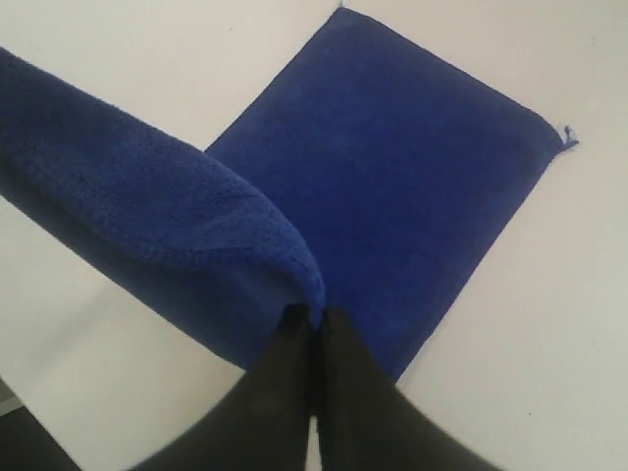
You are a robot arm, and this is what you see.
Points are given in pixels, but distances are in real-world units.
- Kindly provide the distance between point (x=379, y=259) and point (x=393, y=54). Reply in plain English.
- Around 248 millimetres, point to point.
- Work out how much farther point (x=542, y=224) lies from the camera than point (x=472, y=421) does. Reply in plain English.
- Depth difference is 65 millimetres.
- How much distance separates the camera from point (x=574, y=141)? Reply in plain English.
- Roughly 506 millimetres.
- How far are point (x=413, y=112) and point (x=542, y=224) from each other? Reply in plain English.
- Roughly 172 millimetres.
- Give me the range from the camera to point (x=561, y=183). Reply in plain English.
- 491 millimetres, roughly.
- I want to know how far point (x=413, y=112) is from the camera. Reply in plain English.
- Its depth is about 519 millimetres.
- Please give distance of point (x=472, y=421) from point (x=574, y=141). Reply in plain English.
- Straight line: 301 millimetres.
